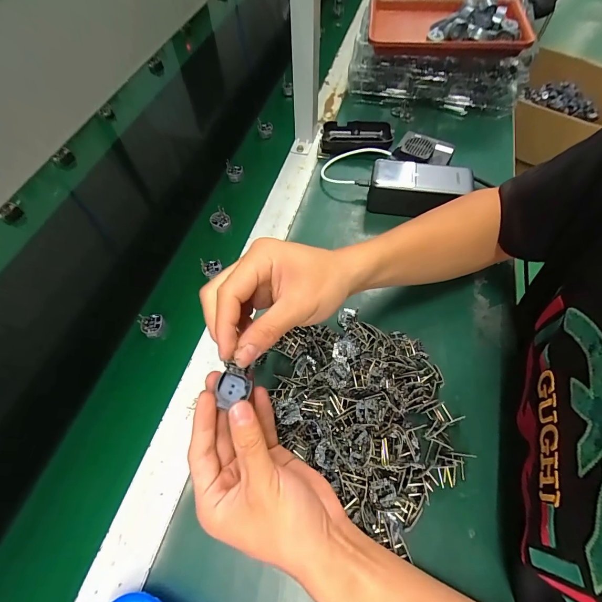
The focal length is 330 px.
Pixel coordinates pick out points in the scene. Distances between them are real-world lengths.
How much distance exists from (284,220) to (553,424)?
1.205ft

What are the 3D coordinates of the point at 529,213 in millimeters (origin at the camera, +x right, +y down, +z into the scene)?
(214, -82, 311)

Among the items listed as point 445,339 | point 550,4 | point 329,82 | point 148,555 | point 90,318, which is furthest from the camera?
point 550,4

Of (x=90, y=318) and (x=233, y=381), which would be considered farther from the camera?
(x=90, y=318)

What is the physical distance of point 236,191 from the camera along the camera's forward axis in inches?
20.54

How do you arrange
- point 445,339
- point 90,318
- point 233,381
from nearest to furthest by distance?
point 233,381, point 445,339, point 90,318

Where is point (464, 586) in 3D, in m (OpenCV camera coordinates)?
(0.132, 0.230, 0.268)

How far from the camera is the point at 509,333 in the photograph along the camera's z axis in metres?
0.38

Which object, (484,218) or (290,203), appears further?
(290,203)

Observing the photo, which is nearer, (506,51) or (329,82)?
(506,51)

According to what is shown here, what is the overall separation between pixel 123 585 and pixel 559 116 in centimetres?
176.1

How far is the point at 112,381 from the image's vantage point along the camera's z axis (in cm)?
38.3

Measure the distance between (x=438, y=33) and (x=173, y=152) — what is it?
2.835 ft

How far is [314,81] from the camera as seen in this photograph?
33.11 inches

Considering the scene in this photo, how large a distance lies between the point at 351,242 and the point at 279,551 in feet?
1.17

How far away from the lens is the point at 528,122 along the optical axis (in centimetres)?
126.5

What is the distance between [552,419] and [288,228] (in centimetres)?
35.4

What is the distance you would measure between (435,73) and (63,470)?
2.473 ft

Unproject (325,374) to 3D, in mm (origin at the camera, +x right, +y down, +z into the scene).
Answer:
(25, 75, 338)

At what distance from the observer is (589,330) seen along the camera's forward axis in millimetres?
224

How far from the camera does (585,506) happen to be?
0.20 m

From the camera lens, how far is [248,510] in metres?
0.21

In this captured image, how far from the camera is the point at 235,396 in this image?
0.24 meters
